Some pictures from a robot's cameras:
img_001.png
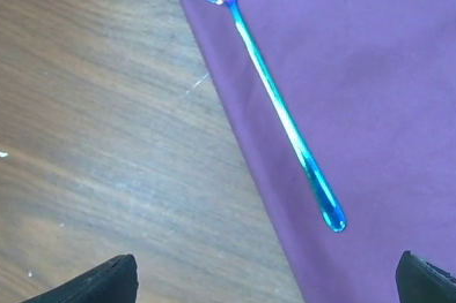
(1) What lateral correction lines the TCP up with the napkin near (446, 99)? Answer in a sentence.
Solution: The side offset from the fingertips to the napkin near (446, 99) works out to 10 centimetres to the right.
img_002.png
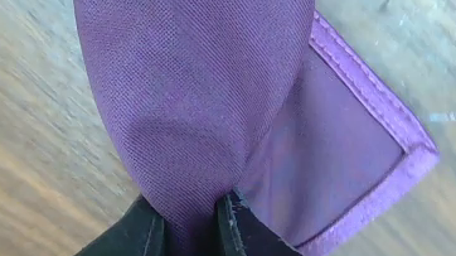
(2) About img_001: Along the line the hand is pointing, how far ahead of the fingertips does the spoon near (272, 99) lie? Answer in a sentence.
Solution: The along-axis distance from the fingertips to the spoon near (272, 99) works out to 15 centimetres.
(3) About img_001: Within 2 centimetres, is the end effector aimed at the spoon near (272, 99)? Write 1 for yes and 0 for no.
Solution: 0
